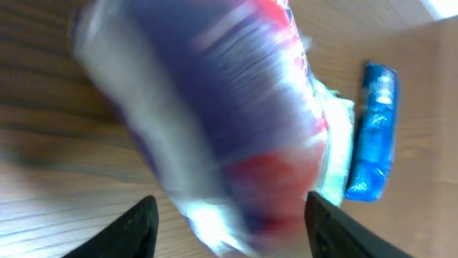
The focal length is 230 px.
Input: From the image, estimate how long the blue packet at 371,165 really is. Report lengths in millimeters. Answer in JSON.
Output: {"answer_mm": 187}
Input: So how far away from us is the blue packet at 371,165 in this picture in millimeters? Answer in JSON.
Output: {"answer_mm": 297}
